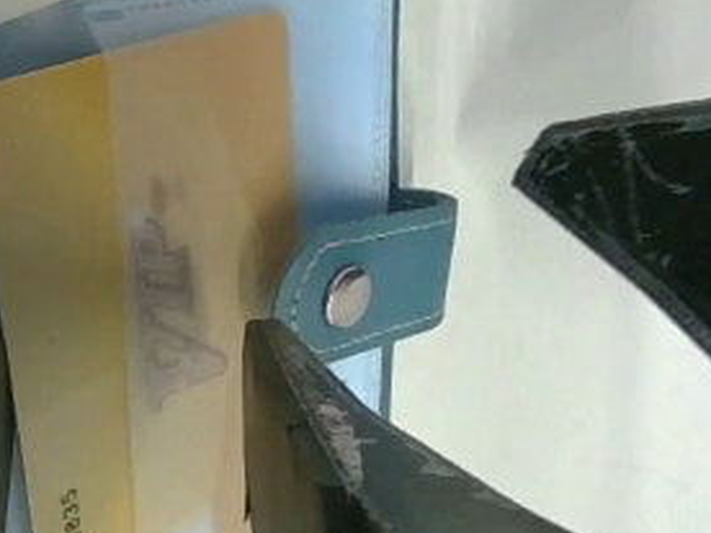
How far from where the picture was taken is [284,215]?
0.536ft

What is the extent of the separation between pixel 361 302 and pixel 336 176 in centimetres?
1.9

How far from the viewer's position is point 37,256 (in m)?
0.131

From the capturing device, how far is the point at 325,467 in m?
0.095

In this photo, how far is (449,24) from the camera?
0.200 meters

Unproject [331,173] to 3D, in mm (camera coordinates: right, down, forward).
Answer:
(-4, -14, 169)

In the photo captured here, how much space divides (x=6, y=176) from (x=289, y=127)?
0.158 ft

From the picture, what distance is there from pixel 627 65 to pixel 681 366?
0.082m

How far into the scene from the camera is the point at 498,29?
0.691 feet

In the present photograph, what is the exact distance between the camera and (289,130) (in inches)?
6.33

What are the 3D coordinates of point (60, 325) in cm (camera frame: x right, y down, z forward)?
(-3.7, 0.7, 13.6)

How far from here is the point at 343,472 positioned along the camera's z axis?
93 millimetres

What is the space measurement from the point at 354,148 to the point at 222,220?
0.093 ft

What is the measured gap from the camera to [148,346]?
0.487ft

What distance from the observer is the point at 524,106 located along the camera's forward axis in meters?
0.221

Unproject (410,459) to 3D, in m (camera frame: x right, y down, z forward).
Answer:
(0.004, 0.016, 0.098)

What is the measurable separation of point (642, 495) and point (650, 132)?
13.7cm
